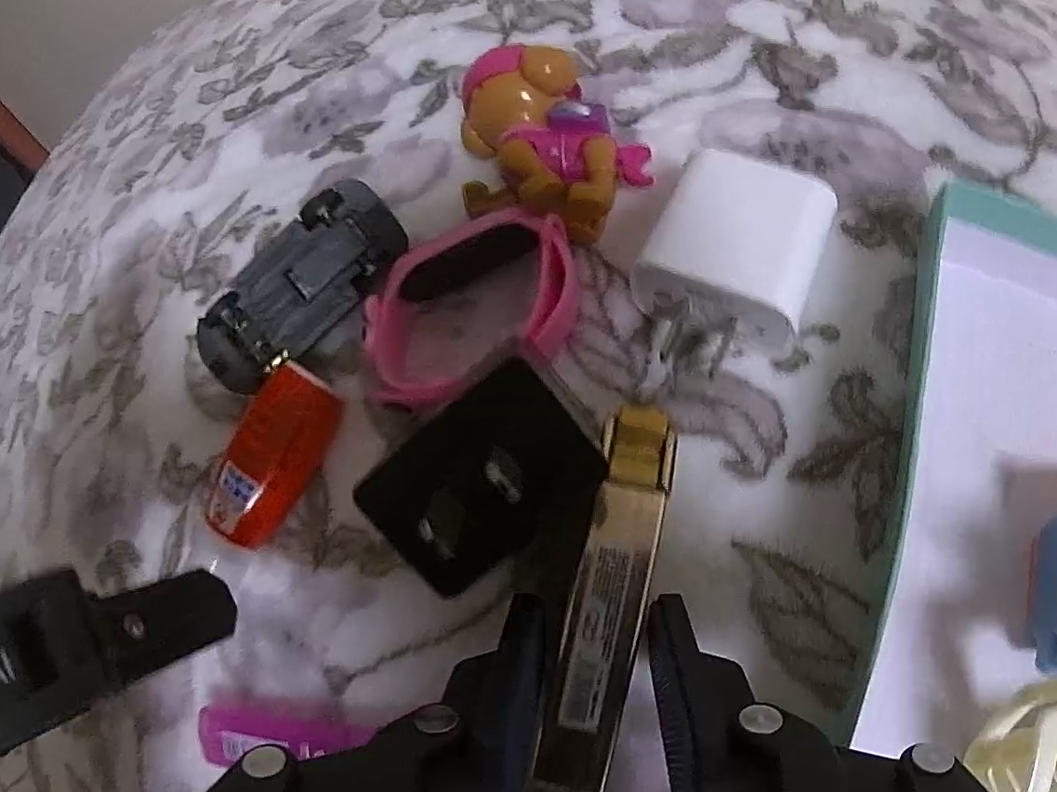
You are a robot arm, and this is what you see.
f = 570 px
Query: What would you say the width of the gold lighter at (609, 587) is?
Result: approximately 15 millimetres
Query: How far does the gold lighter at (609, 587) lie from the point of view of this shot?
Result: approximately 112 millimetres
